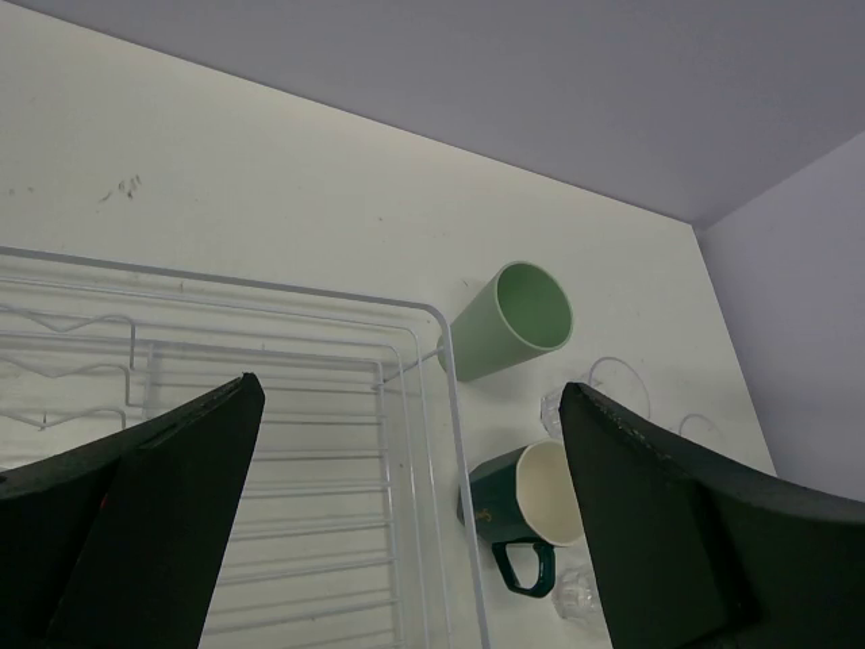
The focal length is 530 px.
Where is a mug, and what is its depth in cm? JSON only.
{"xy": [523, 499], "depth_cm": 40.6}
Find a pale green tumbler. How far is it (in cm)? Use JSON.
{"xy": [493, 323], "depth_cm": 45.5}
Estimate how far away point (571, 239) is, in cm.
74.3
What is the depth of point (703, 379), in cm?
76.6
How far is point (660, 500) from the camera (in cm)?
8.6
